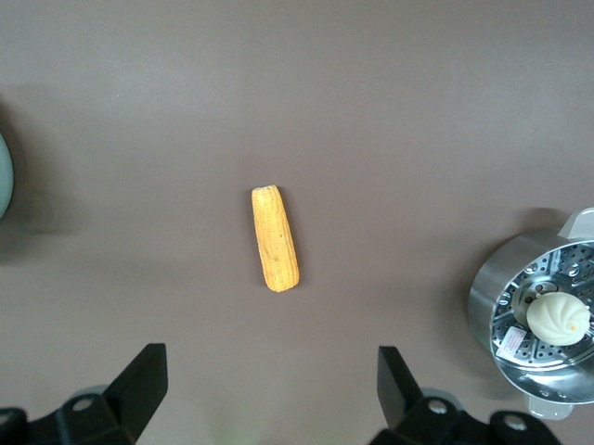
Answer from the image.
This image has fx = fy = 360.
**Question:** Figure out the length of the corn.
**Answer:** 6 in

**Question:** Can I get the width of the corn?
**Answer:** 2 in

